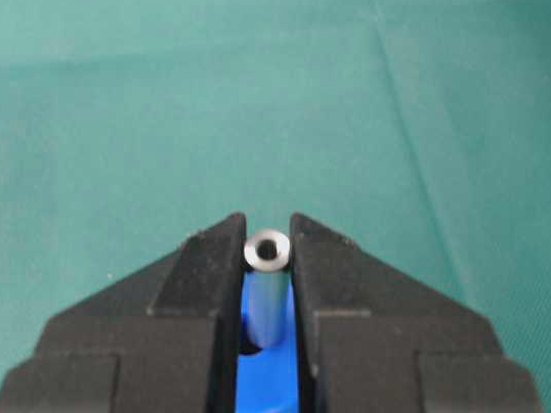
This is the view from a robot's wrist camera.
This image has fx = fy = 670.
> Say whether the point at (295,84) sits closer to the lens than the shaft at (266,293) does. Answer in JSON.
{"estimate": false}
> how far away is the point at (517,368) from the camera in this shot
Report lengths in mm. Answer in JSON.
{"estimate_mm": 82}
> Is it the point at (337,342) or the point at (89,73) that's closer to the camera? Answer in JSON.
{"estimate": "point at (337,342)"}
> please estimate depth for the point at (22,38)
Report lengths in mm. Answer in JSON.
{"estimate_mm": 319}
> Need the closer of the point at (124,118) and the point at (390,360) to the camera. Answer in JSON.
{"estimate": "point at (390,360)"}
